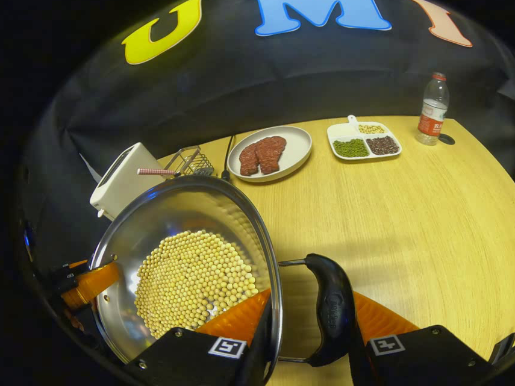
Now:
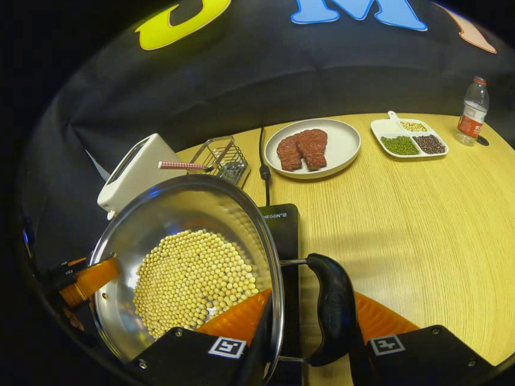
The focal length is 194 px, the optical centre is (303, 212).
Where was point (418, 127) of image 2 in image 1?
[376, 129]
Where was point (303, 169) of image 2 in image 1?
[259, 173]
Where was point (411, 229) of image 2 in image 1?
[346, 227]
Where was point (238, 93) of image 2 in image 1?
[210, 104]
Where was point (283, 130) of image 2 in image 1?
[248, 138]
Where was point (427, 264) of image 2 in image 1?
[360, 260]
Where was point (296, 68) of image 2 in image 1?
[260, 79]
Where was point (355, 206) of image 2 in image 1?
[297, 206]
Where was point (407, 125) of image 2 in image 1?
[364, 128]
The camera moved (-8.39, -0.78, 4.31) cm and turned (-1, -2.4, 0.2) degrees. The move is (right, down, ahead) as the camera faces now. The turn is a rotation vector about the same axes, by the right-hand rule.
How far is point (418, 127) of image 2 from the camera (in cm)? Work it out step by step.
Same point in image 1: (376, 129)
Lens distortion: too large to triangulate
Depth by eye ≈ 39.6 cm
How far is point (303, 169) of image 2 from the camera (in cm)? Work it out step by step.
Same point in image 1: (259, 173)
Lens distortion: too large to triangulate
Depth by eye ≈ 38.5 cm
